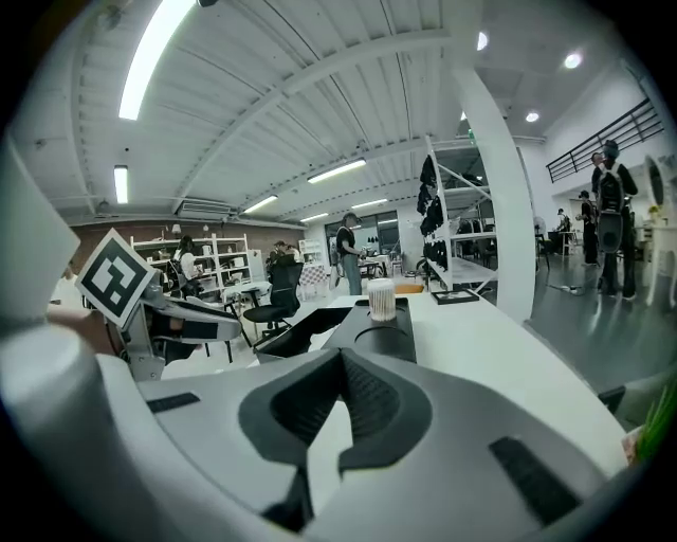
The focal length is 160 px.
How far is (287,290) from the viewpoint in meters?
1.93

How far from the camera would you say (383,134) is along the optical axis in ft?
7.43

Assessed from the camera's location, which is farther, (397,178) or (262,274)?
(262,274)

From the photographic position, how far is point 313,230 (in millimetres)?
5550

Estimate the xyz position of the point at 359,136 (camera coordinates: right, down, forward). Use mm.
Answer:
(301, -2332, 2278)

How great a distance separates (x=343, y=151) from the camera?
8.943 ft

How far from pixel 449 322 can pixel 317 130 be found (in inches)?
116.94

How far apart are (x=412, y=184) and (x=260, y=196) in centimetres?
444.2

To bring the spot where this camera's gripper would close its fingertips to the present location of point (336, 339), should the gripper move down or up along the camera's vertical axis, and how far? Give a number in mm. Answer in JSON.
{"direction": "down", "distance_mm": 62}

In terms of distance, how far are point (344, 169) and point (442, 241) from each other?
2340mm

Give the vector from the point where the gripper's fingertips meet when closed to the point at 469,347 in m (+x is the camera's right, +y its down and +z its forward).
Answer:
(0.267, 0.104, 0.150)

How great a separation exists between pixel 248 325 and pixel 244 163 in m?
3.00

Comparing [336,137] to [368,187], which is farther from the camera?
[368,187]

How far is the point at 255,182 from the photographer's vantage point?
3.25m

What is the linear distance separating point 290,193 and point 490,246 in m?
5.09

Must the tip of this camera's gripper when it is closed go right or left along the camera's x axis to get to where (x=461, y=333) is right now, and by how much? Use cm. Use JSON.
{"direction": "right", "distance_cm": 29.0}

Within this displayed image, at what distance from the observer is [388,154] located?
2.59 meters

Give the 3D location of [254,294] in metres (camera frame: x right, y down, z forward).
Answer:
(-1.145, 0.316, 1.933)

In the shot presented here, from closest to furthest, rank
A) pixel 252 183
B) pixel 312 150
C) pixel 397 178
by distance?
pixel 312 150 → pixel 252 183 → pixel 397 178

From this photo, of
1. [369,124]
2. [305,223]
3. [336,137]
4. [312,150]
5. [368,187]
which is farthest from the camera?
[305,223]

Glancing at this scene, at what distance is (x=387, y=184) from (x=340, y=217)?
6.155 feet

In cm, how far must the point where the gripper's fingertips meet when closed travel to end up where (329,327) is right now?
37.3

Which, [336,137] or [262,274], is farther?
[262,274]

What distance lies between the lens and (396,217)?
5175mm

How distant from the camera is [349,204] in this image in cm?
500.0

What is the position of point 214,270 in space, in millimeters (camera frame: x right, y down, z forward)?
(-3299, -7, 3498)

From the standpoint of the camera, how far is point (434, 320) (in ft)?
1.34
